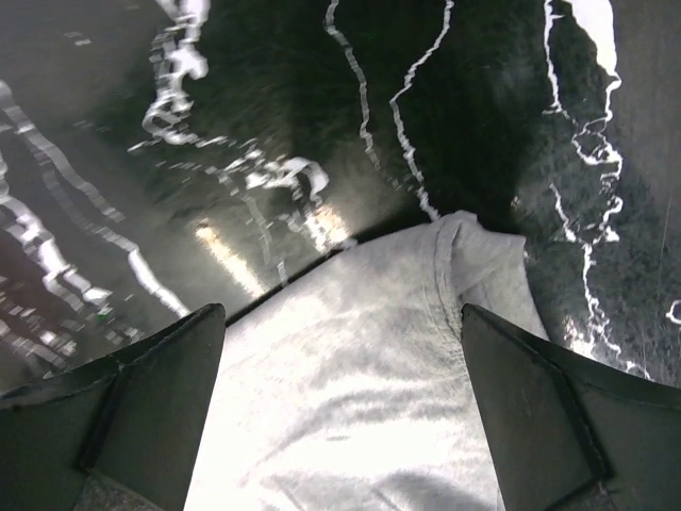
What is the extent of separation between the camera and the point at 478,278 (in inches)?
6.40

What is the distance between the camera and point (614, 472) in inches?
2.57

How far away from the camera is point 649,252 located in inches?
5.96

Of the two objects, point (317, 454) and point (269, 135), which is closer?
point (269, 135)

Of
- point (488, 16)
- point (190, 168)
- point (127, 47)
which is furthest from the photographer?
point (190, 168)

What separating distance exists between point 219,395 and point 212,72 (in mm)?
166

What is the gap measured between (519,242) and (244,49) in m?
0.118

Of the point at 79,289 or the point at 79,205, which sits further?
the point at 79,289

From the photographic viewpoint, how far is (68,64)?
146mm

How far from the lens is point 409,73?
131 millimetres

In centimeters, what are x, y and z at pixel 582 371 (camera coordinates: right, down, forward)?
(4.9, 2.3, 8.6)

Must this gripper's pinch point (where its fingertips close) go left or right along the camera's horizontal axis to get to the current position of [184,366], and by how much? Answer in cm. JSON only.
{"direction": "left", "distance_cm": 4.2}

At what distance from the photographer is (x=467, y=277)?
16.3 cm

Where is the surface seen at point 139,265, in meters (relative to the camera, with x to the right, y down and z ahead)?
(-0.096, 0.003, 0.194)

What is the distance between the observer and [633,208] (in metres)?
0.143

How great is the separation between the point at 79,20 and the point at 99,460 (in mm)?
140

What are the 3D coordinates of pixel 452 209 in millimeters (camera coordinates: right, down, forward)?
(40, -19, 154)

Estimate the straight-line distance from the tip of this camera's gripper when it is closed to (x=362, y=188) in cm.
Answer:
4.7

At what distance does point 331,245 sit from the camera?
17.1cm

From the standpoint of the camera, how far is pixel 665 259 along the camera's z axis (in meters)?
0.152

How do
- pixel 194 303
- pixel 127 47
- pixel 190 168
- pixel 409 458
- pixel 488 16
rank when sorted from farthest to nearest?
pixel 409 458 > pixel 194 303 > pixel 190 168 > pixel 127 47 > pixel 488 16

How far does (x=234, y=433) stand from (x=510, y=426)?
0.609 ft

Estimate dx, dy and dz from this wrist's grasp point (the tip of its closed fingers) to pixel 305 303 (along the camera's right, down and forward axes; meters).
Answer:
(-0.015, 0.000, 0.035)

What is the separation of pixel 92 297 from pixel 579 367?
0.218 meters

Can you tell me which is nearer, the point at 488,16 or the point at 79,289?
the point at 488,16

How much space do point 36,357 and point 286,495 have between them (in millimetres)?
175

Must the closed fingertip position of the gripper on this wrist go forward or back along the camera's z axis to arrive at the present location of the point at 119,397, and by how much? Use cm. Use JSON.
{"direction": "back", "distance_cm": 6.8}
